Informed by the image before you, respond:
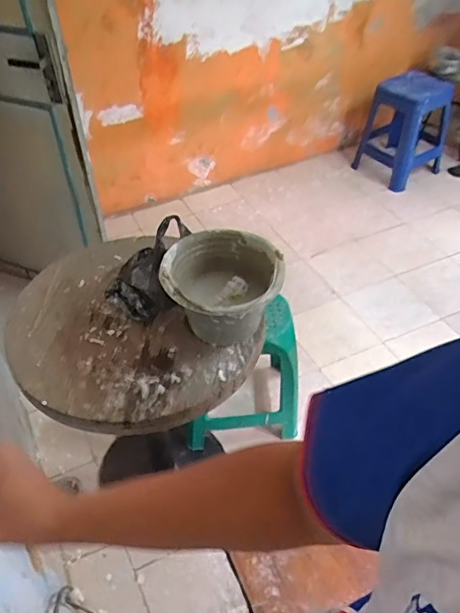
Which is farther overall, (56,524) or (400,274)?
(400,274)

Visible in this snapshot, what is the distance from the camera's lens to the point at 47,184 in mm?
2047

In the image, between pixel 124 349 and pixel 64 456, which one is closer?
pixel 124 349

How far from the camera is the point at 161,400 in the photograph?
101.2 centimetres

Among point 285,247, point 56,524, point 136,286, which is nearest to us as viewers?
point 56,524

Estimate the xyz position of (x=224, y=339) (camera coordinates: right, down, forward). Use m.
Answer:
(-0.012, 0.073, 1.124)

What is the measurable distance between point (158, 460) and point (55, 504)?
1.352 m

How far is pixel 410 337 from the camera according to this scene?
2.226 meters

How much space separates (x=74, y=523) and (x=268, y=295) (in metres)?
0.629

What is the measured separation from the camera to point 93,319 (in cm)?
117.3

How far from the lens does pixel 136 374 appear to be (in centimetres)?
105.5

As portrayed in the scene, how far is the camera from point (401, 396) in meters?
0.323

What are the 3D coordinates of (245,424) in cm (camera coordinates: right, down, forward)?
(5.0, 40.6, 175.7)

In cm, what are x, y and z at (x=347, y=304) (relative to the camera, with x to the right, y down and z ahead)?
(51.2, -0.5, 230.0)

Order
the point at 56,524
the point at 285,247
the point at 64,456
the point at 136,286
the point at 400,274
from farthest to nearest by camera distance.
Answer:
the point at 285,247
the point at 400,274
the point at 64,456
the point at 136,286
the point at 56,524

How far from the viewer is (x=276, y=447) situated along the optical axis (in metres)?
0.462

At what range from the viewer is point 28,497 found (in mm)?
438

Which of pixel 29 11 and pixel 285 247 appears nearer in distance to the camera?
pixel 29 11

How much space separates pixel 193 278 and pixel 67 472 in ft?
3.091

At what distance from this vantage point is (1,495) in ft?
1.410

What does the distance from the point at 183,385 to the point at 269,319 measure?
22.81 inches

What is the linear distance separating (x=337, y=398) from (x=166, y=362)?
0.736 m

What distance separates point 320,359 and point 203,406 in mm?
1221
